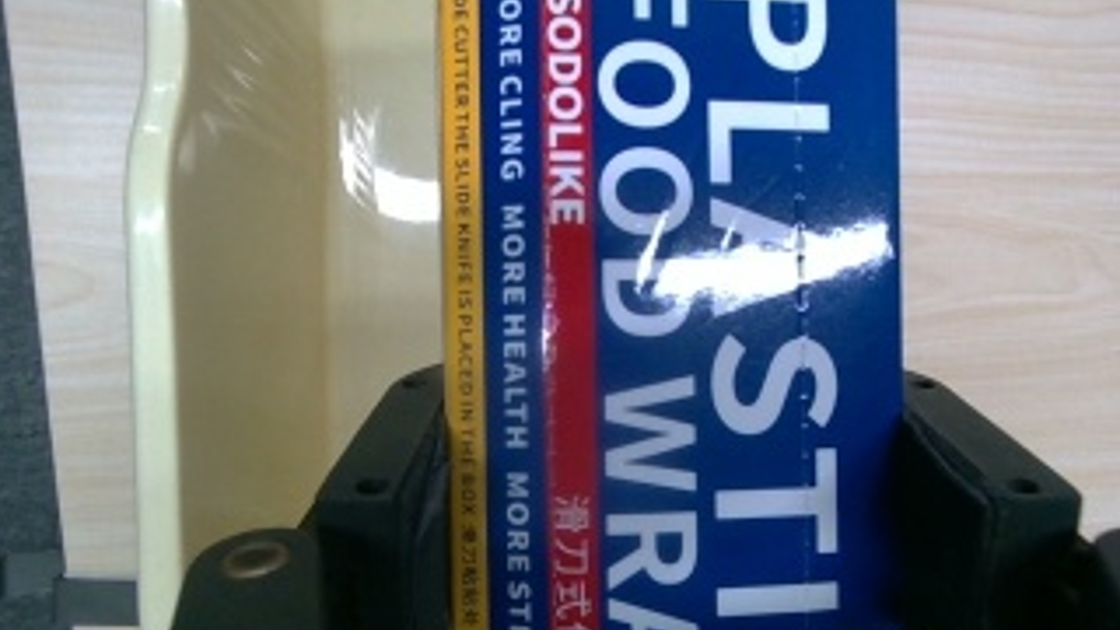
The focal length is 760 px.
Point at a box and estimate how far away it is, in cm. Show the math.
Pixel: (670, 99)
Edge pixels: (448, 371), (896, 368)
Apparent size = sqrt((896 - 448)^2 + (371 - 368)^2) = 448 px
Real size ≈ 5.1 cm
Distance = focal length * real size / apparent size = 760 * 5.1 / 448 = 8.7 cm
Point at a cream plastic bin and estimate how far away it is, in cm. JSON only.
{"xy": [281, 197], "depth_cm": 26.6}
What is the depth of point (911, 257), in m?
0.368
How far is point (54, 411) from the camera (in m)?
0.320
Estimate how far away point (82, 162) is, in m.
0.310
